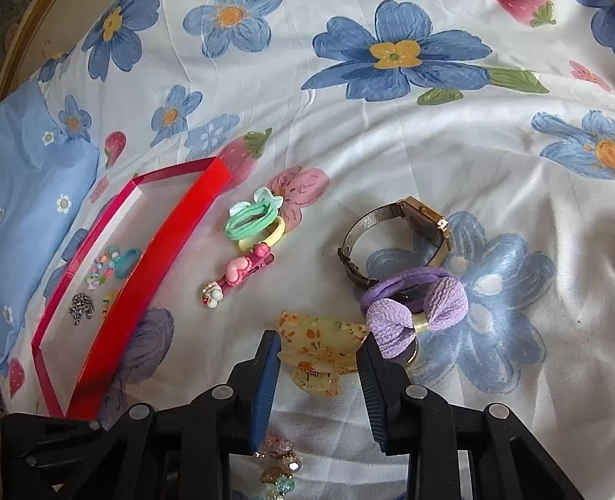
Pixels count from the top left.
Q: Estimate how far from the lens the spot at pixel (151, 151) is.
A: 46.5 cm
Q: Estimate how far from the lens the spot at pixel (82, 198) is.
A: 56.8 cm
Q: Estimate how far from the lens the spot at pixel (206, 366) is.
A: 15.1 cm
Q: Estimate how far from the lens the spot at pixel (132, 354) is.
A: 18.2 cm
Q: Estimate how far from the lens the spot at pixel (305, 419) is.
A: 11.4 cm
Q: Estimate how far from the lens the spot at pixel (410, 125) is.
A: 22.3 cm
Q: distance camera the spot at pixel (486, 223)
A: 14.3 cm
Q: Estimate the real-world distance between the spot at pixel (486, 223) and the spot at pixel (151, 151).
A: 54.6 cm
